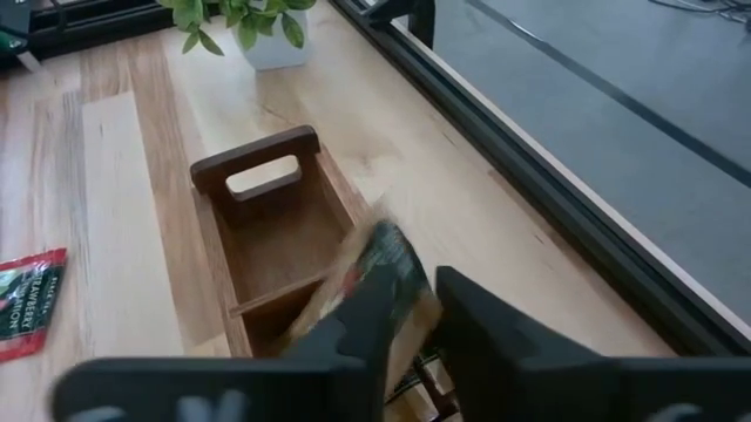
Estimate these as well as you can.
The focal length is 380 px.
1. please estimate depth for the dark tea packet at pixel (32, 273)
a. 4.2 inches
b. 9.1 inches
b
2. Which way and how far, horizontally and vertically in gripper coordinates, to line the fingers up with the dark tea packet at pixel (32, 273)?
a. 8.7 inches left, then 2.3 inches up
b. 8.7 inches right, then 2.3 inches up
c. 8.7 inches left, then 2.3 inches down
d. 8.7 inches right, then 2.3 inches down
c
